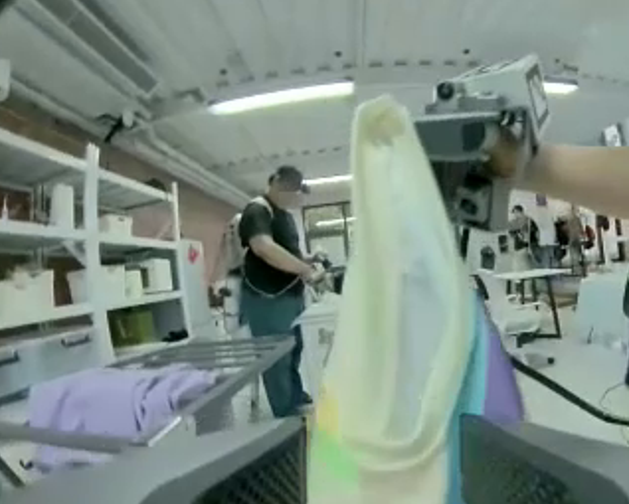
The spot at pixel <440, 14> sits 181 cm from the camera.
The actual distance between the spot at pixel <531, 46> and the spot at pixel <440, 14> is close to 100 cm.
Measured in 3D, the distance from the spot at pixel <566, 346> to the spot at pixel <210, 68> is 414 cm.
